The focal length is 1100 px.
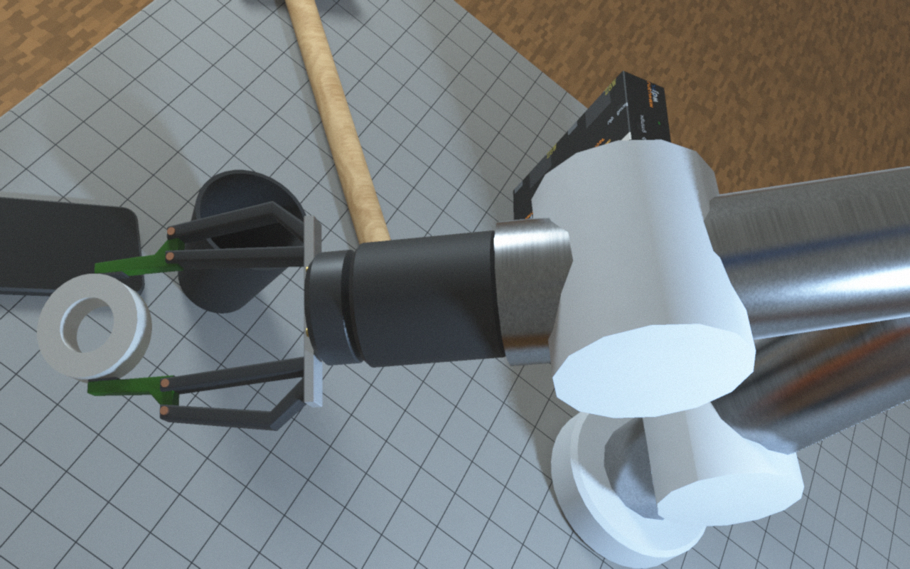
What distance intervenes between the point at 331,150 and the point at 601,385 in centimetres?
41.7

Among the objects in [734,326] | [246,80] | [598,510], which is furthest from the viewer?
[246,80]

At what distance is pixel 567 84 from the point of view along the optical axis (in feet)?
7.72

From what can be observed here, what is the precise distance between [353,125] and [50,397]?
33.9cm

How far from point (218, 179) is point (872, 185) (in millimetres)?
413

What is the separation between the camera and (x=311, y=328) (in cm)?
57.1

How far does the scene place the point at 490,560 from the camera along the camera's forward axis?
0.79m

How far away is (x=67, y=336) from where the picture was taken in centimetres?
62.0

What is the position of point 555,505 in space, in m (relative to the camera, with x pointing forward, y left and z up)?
(0.837, -0.077, -0.168)

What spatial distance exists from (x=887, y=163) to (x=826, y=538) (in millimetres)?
2103

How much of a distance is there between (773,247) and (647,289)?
7.3 centimetres

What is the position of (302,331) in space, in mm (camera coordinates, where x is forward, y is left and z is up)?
(806, 112, -35)

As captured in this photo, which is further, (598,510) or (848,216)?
(598,510)

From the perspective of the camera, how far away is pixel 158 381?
599mm

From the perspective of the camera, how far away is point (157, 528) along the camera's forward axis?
682 mm

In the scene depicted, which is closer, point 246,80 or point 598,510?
point 598,510

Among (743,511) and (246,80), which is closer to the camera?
(743,511)

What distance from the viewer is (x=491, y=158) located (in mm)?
999

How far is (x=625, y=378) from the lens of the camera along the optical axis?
54.8 cm

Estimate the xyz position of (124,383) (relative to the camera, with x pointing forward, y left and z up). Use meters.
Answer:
(0.602, 0.181, -0.054)

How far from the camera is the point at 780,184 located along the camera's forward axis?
8.368 feet

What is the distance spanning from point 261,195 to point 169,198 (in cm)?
8.7

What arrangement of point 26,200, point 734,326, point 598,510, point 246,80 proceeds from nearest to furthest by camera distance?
point 734,326, point 26,200, point 598,510, point 246,80
